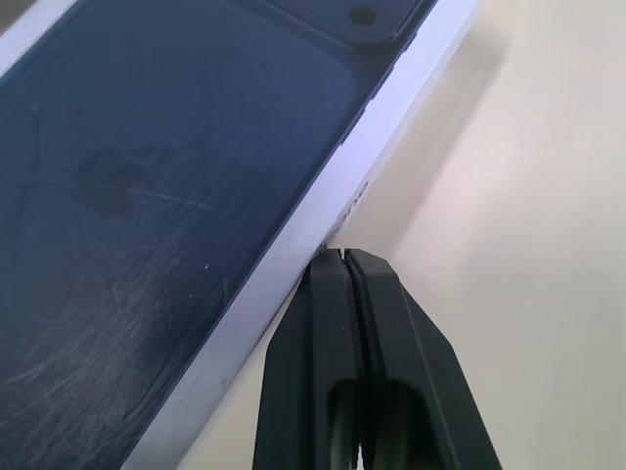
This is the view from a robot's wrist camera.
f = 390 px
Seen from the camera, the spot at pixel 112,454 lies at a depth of 0.08 meters.
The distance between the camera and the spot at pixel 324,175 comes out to 0.09 meters.
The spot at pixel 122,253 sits 0.09 meters from the camera.
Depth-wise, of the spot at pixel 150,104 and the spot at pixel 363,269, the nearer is the spot at pixel 363,269.
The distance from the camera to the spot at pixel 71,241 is 0.09 meters.
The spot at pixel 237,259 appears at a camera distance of 0.09 meters.
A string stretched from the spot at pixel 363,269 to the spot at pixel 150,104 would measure 0.07 meters.
